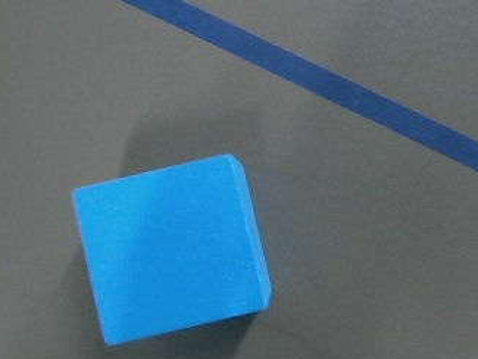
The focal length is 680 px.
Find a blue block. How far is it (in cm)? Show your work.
Pixel: (172, 250)
Edge pixels: (88, 268), (256, 229)
Span in pixels = sqrt((256 - 88)^2 + (268 - 229)^2) = 172 px
Real span ≈ 5.1 cm
Distance = focal length * real span / span in pixels = 680 * 5.1 / 172 = 20.2 cm
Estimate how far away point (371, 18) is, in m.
0.257
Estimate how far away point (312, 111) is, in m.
0.255
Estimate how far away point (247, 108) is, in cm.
25.6
